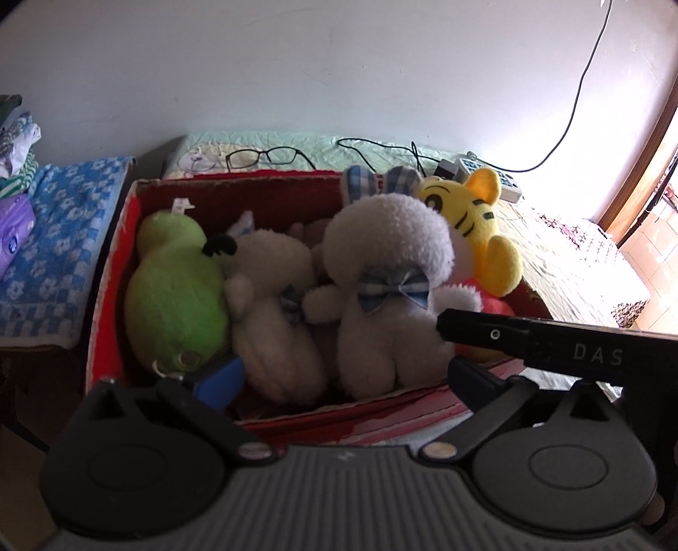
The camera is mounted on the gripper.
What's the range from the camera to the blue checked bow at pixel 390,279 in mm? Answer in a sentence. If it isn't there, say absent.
The estimated depth of the blue checked bow at pixel 390,279 from the camera is 168 mm.

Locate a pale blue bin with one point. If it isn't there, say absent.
absent

